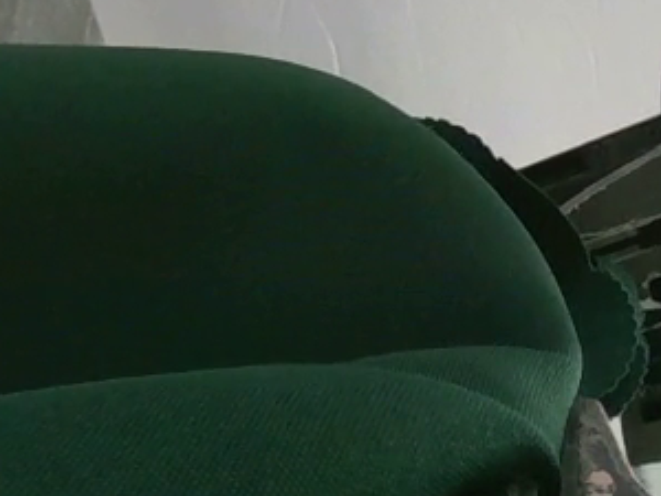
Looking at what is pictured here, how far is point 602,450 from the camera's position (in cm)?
10.6

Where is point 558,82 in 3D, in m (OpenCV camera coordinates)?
(0.189, -0.139, 0.780)

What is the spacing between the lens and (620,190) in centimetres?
26.6

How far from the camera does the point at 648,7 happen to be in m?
0.732

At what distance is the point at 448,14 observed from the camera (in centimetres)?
77.2

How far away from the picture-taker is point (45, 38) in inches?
28.21

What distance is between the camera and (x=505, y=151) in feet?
2.692

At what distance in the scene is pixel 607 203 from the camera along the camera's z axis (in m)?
0.265

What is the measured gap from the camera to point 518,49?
774 mm

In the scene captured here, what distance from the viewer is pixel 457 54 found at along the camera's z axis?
2.580 feet
